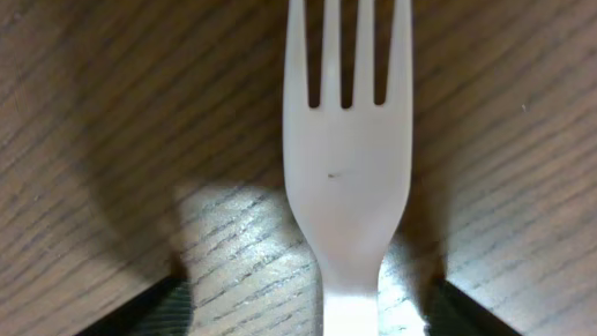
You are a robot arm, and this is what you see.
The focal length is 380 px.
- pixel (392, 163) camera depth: 76 mm.
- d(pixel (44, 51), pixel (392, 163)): 72 mm.
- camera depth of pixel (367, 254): 83 mm.
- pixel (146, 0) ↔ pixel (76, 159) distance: 38 mm.
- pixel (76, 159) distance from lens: 82 mm.
